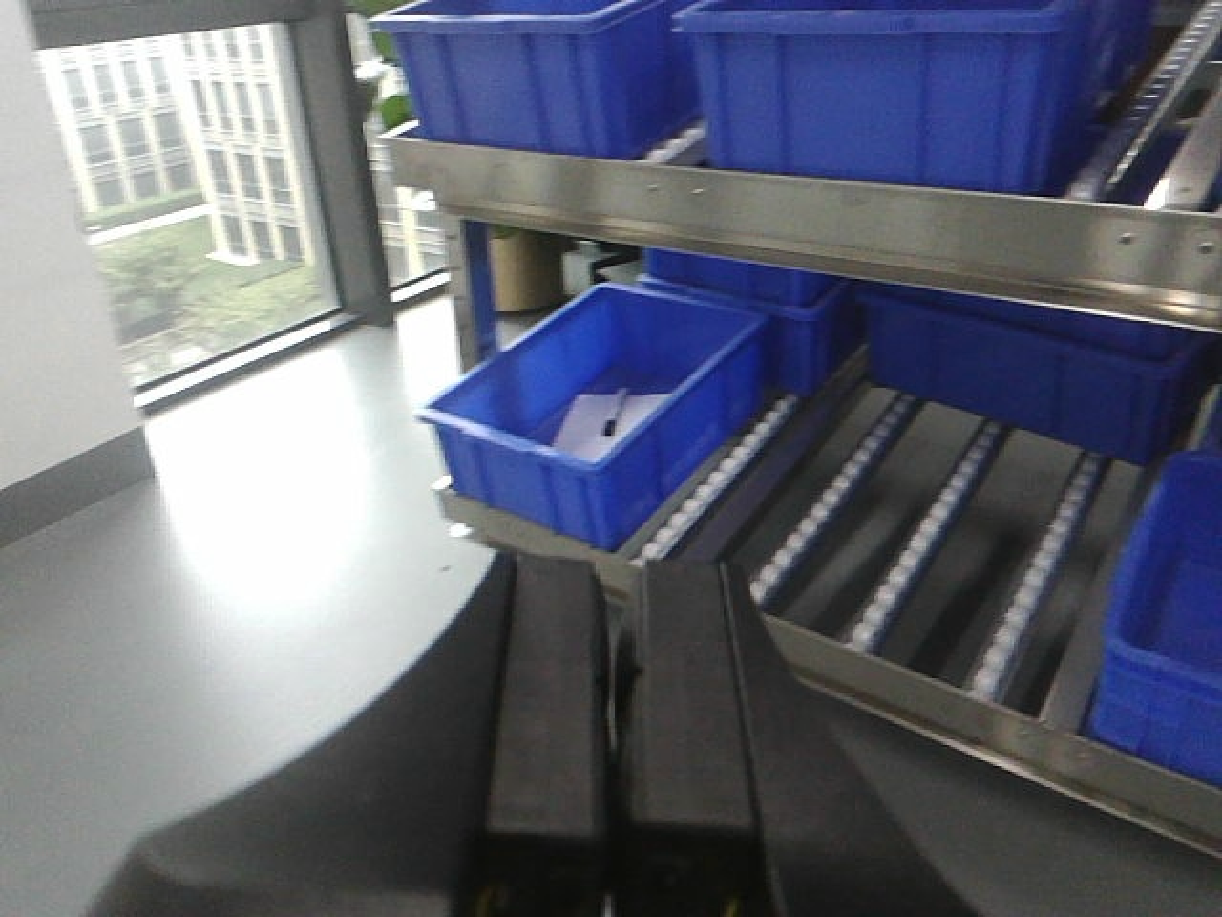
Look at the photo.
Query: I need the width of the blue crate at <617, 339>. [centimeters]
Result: ~51cm.
